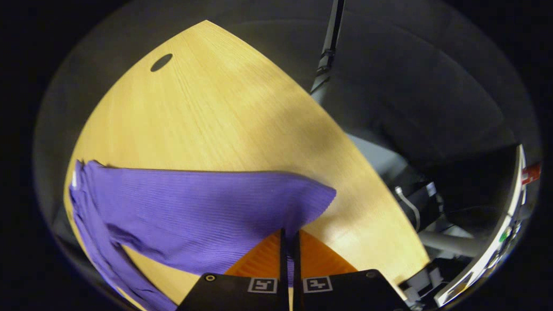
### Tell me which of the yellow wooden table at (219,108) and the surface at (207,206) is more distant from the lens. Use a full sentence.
Comparing how far the yellow wooden table at (219,108) and the surface at (207,206) are from the camera, the farther is the yellow wooden table at (219,108).

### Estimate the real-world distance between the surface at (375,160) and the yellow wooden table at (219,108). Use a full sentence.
The Euclidean distance from the surface at (375,160) to the yellow wooden table at (219,108) measures 34.5 inches.

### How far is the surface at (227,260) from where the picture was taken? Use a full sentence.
Measured from the camera, the surface at (227,260) is 5.3 inches away.

